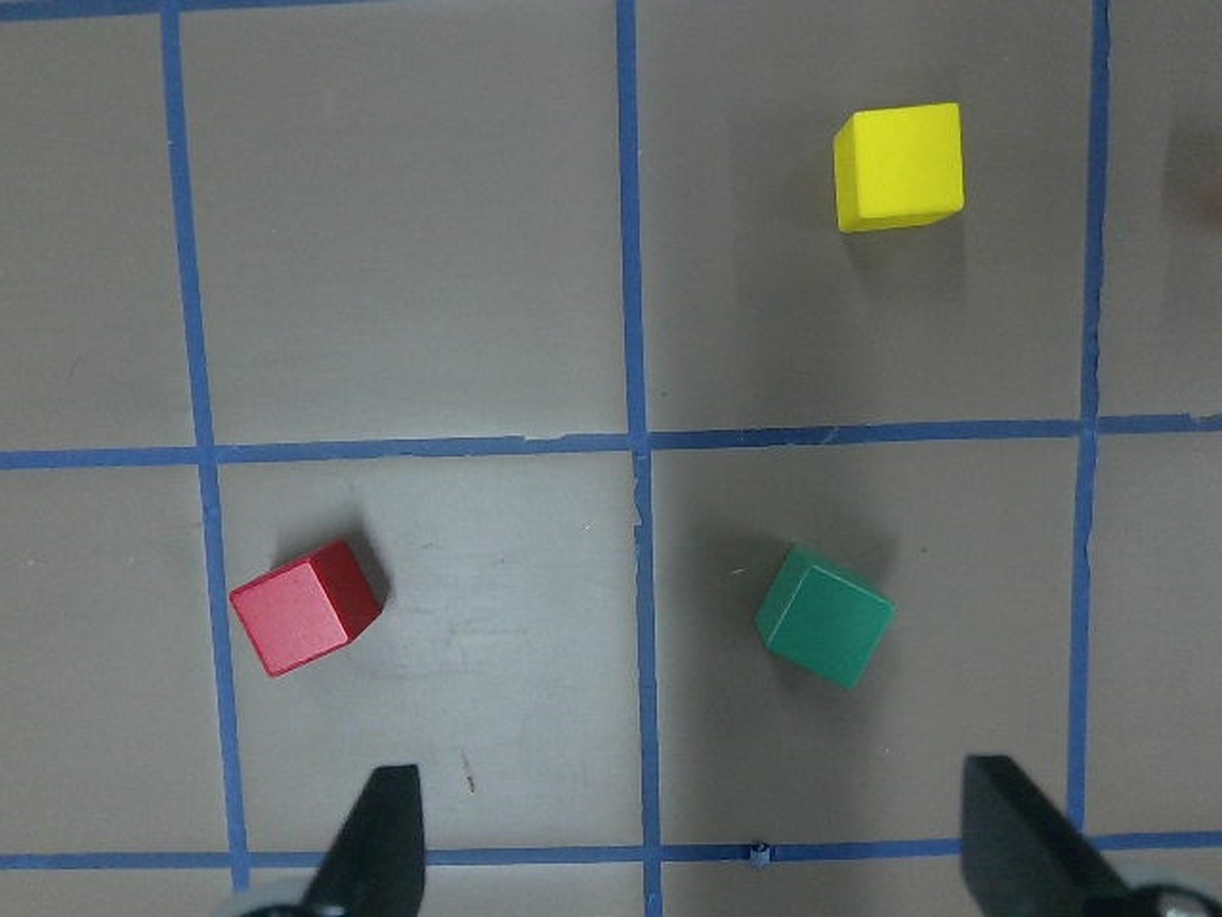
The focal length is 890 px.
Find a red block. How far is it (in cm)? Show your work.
Location: (312, 606)
Edge pixels: (249, 637), (365, 579)
Size in the image = sqrt((365 - 249)**2 + (637 - 579)**2) = 130 px
Physical size ~ 6.6 cm
Depth = focal length * physical size / size in the image = 890 * 6.6 / 130 = 45.2 cm
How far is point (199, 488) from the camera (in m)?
0.494
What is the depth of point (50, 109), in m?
0.471
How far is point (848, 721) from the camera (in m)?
0.499
